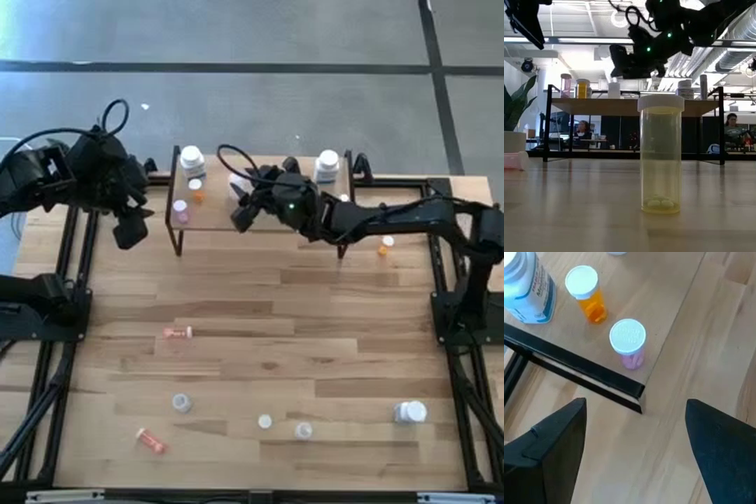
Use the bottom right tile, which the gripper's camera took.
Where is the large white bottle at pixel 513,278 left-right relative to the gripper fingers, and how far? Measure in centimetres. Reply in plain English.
The lateral move that lines the hand up with the large white bottle at pixel 513,278 is 9.1 centimetres left.
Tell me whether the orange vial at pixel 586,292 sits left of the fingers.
Yes
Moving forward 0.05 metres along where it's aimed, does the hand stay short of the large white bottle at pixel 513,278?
Yes
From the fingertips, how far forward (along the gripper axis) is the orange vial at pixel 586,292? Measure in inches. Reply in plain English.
Looking down the gripper's axis, the fingertips are behind the orange vial at pixel 586,292 by 4.1 inches.
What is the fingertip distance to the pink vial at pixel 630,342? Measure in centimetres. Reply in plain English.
The gap from the gripper tips to the pink vial at pixel 630,342 is around 8.3 centimetres.
